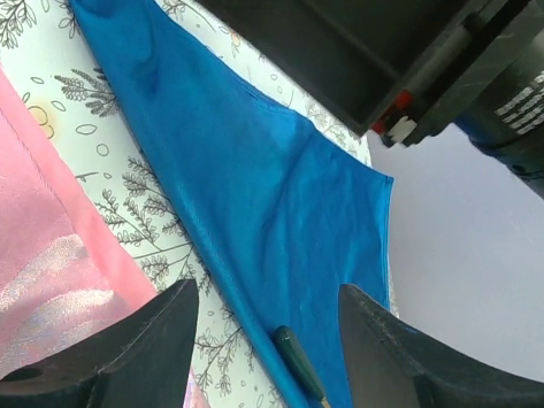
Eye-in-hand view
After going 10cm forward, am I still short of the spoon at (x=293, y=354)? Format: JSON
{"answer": false}
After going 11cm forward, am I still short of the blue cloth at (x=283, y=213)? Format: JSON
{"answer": true}
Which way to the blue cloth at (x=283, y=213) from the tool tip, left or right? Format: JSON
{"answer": "right"}
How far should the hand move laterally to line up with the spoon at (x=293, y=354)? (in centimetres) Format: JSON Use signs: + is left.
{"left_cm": -1.7}
